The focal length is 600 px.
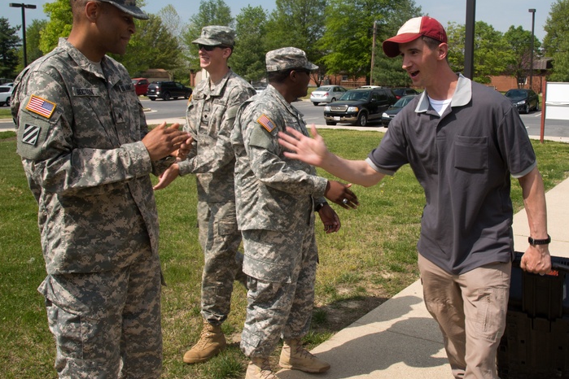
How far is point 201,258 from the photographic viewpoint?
6.17m

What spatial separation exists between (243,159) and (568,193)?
7.89 meters

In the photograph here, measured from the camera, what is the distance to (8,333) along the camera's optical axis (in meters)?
4.31

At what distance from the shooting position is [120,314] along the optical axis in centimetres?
254

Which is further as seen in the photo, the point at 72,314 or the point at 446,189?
the point at 446,189

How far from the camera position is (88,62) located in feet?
7.96

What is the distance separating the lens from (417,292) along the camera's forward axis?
5239 mm

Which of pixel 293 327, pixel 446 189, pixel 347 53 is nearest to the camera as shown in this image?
pixel 446 189

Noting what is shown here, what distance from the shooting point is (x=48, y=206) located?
241 cm

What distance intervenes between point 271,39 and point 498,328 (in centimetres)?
7478

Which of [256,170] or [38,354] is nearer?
[256,170]

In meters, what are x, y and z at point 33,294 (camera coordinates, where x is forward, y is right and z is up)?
(5.10, -2.11, -0.89)

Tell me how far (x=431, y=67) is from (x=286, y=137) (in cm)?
78

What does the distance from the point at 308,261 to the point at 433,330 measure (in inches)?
54.2

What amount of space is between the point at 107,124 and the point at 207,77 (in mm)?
1938

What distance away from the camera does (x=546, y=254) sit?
9.26ft

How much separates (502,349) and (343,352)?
1103mm

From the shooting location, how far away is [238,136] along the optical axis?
11.8 feet

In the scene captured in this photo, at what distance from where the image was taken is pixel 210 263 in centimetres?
400

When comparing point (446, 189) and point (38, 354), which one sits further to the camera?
point (38, 354)

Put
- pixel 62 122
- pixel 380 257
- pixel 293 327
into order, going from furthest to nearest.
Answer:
pixel 380 257
pixel 293 327
pixel 62 122

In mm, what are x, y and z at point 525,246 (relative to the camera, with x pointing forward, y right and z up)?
(6426, 2621, -624)

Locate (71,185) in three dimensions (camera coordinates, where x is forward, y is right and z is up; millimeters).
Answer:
(2230, -788, 14)
